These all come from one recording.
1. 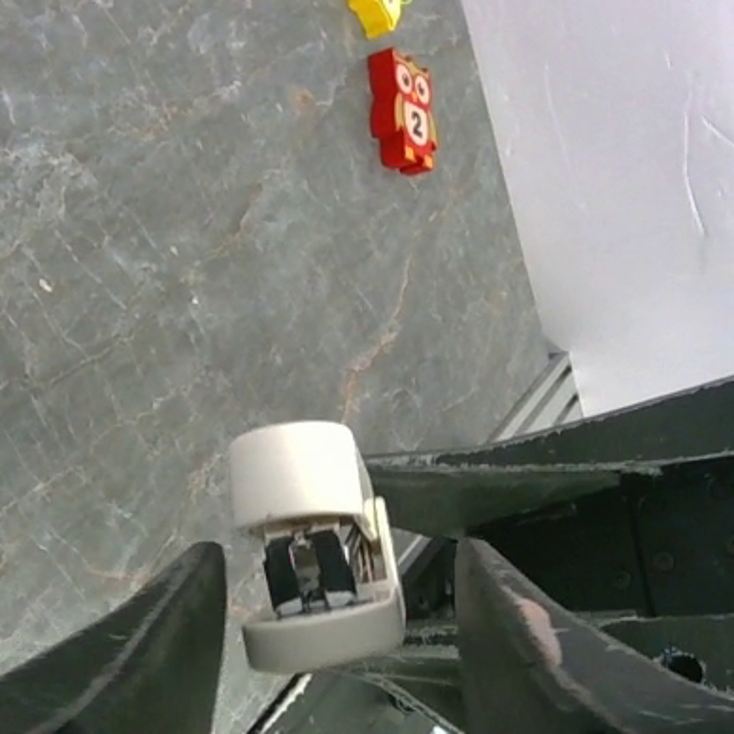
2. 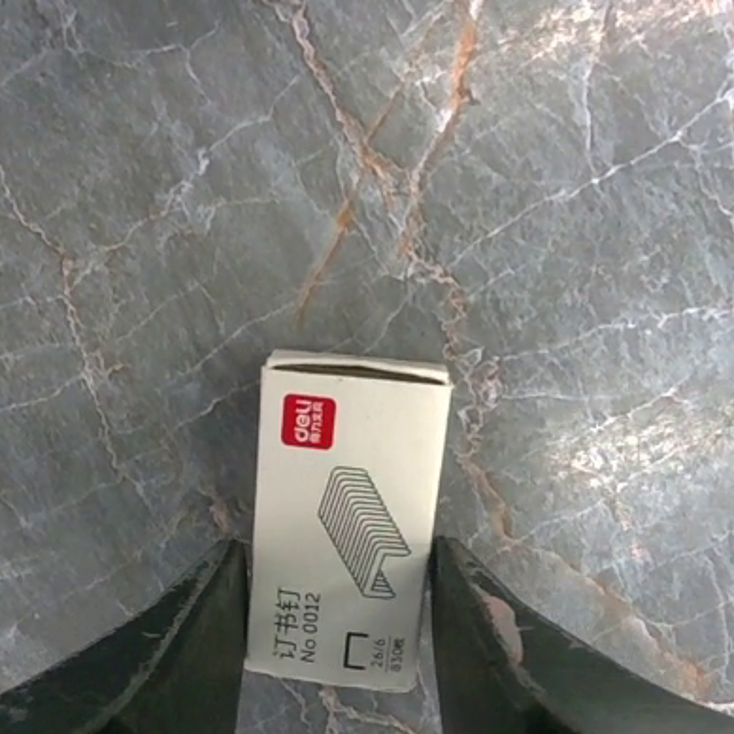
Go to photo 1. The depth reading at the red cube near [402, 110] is 50.9 cm.
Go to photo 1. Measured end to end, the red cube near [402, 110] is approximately 7.3 cm.
